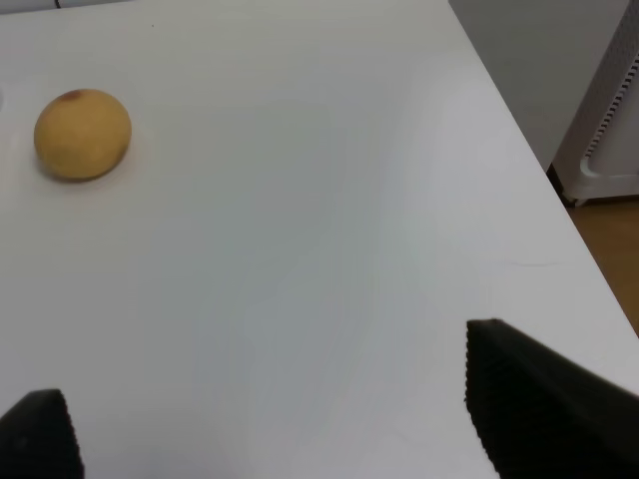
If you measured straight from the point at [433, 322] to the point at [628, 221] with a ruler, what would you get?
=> 106.8 centimeters.
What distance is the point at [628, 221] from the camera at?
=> 123.9 centimeters.
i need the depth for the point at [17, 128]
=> 45.5 centimeters.
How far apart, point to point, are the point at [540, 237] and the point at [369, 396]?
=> 15.4 centimeters.
